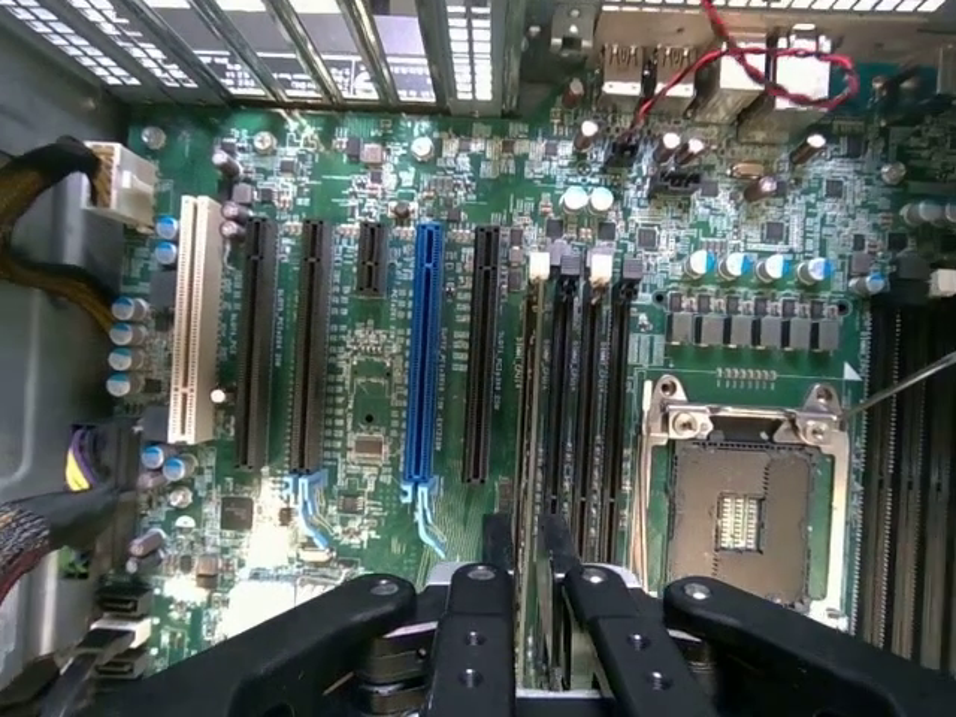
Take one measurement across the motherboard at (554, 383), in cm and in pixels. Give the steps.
Real size ≈ 26.7 cm
Edge pixels: (112, 376), (864, 388)
Apparent size = √((864 - 112)² + (388 - 376)²) = 752 px
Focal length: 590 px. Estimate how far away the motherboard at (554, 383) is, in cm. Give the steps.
Depth = focal length × real size / apparent size = 590 × 26.7 / 752 = 20.9 cm
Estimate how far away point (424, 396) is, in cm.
20.5
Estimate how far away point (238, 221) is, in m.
0.206
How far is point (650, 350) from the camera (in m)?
0.210
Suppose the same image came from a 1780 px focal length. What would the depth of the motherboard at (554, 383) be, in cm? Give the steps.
Depth = focal length × real size / apparent size = 1780 × 26.7 / 752 = 63.2 cm
